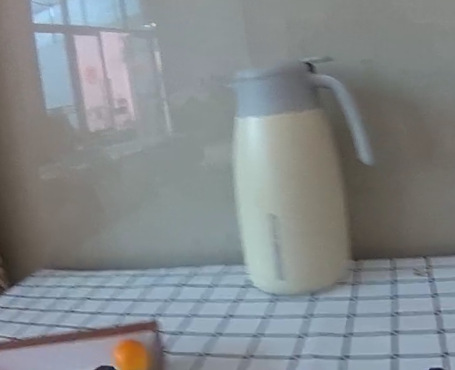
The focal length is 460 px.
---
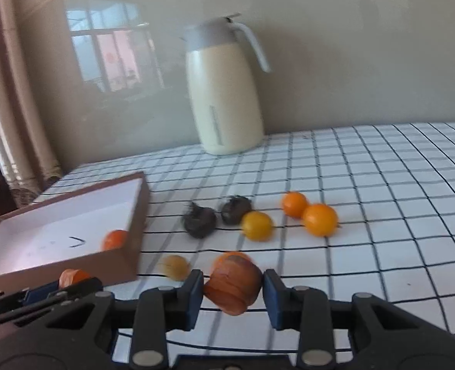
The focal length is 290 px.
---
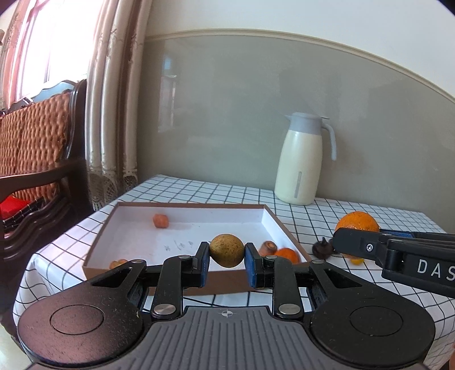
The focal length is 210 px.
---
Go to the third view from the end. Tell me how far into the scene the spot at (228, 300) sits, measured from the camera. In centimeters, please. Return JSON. {"answer_cm": 55.1}
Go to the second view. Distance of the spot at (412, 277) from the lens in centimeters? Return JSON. {"answer_cm": 20.2}
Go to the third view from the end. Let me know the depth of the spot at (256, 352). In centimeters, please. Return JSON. {"answer_cm": 42.7}
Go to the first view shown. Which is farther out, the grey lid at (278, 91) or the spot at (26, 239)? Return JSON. {"answer": "spot at (26, 239)"}
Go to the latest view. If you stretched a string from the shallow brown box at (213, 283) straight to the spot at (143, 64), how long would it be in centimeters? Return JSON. {"answer_cm": 78.6}
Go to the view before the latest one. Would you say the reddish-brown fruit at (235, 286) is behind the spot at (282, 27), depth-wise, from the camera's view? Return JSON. {"answer": false}
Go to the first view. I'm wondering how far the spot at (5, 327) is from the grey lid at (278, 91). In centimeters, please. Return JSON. {"answer_cm": 47.0}
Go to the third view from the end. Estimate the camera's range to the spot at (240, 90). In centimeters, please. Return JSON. {"answer_cm": 52.4}
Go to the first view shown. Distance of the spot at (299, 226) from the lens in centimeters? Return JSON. {"answer_cm": 51.1}
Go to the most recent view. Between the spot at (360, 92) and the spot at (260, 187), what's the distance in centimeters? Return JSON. {"answer_cm": 50.5}
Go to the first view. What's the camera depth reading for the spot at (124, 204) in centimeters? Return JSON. {"answer_cm": 71.9}
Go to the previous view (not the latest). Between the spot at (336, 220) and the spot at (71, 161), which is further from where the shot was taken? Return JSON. {"answer": "spot at (71, 161)"}
